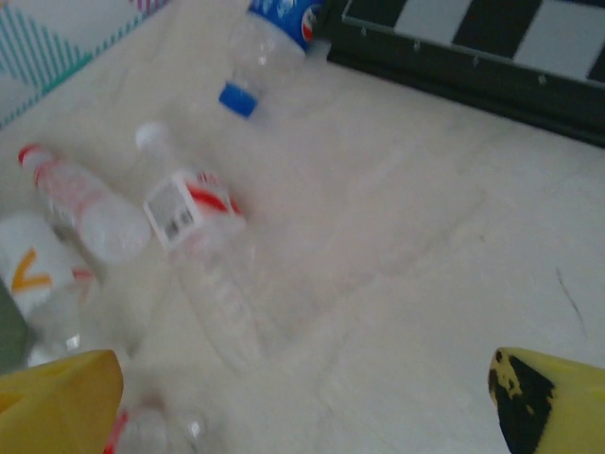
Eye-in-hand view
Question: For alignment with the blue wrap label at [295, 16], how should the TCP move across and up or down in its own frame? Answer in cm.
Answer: It's 0.5 cm to the left and 9.2 cm up.

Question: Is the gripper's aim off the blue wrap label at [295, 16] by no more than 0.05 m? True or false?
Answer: False.

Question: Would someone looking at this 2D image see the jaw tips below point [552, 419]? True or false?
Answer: False.

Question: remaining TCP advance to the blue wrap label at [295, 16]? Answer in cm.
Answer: 24.8 cm along the approach axis.

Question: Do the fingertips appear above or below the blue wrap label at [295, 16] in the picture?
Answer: In the picture, the fingertips are below the blue wrap label at [295, 16].

